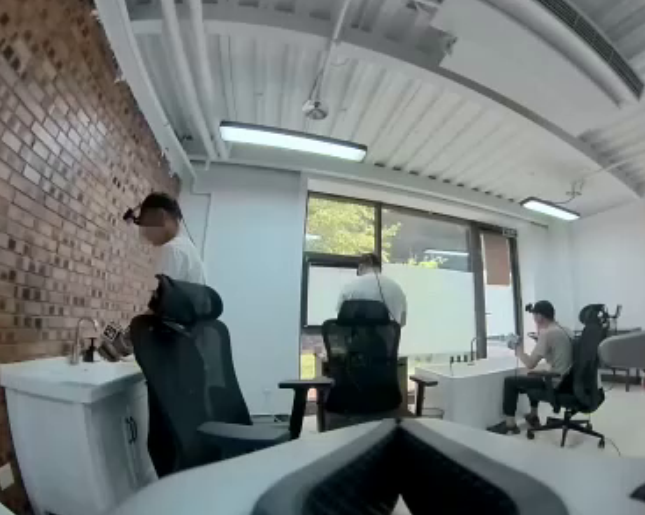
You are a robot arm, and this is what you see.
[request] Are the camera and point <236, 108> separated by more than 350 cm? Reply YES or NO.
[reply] NO
